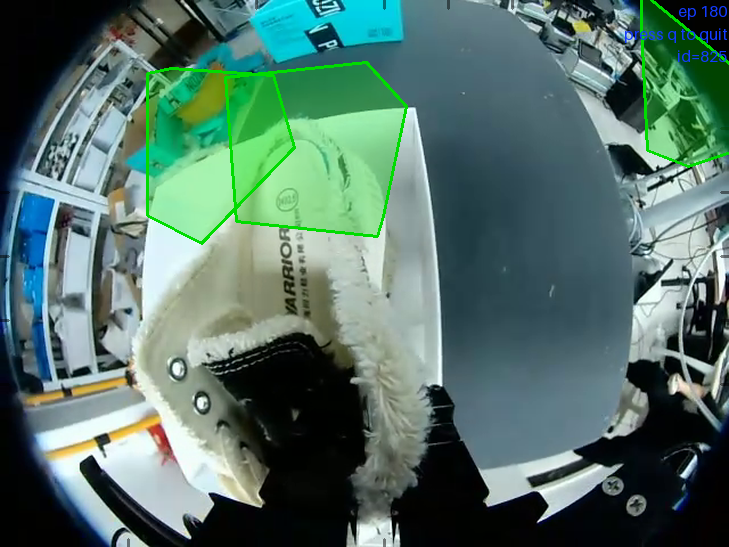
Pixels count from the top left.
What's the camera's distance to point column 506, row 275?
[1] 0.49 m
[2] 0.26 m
[2] 0.26 m

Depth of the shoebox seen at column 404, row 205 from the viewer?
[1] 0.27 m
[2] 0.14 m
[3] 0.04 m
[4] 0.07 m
[1] 0.27 m

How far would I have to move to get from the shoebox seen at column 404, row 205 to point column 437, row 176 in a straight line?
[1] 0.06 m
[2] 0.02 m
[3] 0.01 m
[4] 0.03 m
[1] 0.06 m

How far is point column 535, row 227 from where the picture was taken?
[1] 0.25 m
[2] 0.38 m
[1] 0.25 m

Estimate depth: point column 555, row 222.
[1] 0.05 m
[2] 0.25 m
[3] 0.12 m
[2] 0.25 m

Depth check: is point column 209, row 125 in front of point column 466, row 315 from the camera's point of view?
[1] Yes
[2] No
[2] No

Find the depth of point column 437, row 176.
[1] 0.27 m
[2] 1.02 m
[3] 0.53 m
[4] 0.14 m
[1] 0.27 m

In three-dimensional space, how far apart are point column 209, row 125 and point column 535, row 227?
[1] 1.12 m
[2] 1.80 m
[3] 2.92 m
[2] 1.80 m

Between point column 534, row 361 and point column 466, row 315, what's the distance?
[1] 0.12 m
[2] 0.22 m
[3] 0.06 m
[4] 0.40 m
[1] 0.12 m

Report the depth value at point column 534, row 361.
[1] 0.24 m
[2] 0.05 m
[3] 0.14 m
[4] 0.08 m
[1] 0.24 m

